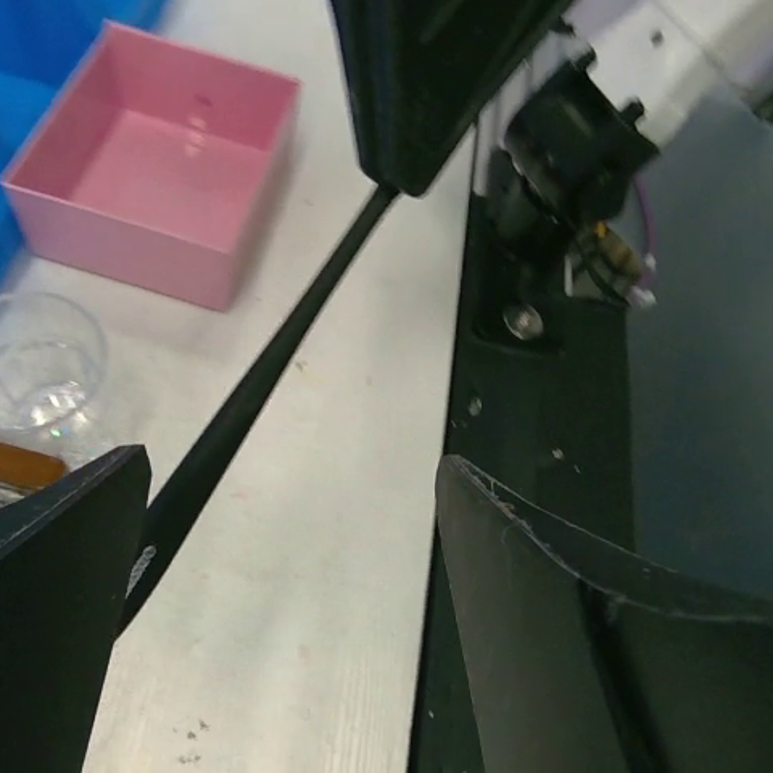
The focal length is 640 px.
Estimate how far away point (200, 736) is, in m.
0.34
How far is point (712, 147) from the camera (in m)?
0.61
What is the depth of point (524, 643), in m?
0.09
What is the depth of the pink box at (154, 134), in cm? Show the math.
Real span ~ 18.2 cm
Edge pixels: (110, 276), (182, 47)
Span in the image = sqrt((182 - 110)**2 + (276 - 47)**2) = 240 px
Depth = focal length * real span / span in the image = 640 * 18.2 / 240 = 48.5 cm
